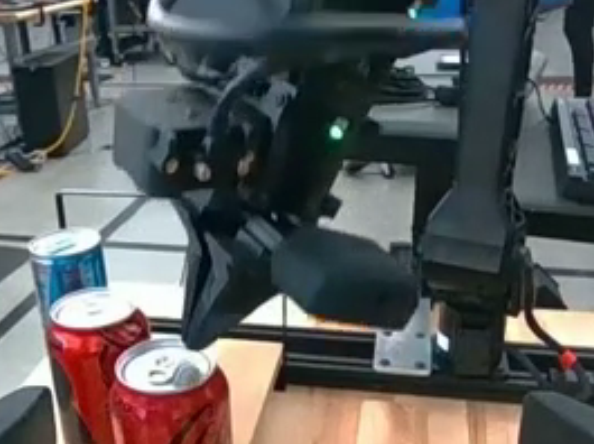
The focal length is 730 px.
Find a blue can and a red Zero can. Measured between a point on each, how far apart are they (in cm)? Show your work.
Blue can: pixel (66, 252), depth ≈ 50.9 cm
Red Zero can: pixel (169, 391), depth ≈ 37.9 cm
Difference across the image ≈ 11.4 cm
Depth difference = 50.9 − 37.9 = 13.0 cm
Straight-line distance = √(difference across the image² + depth difference²) = √(11.4² + 13.0²) = 17.3 cm
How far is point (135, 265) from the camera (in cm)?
300.6
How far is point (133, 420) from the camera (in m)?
0.38
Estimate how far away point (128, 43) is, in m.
5.85
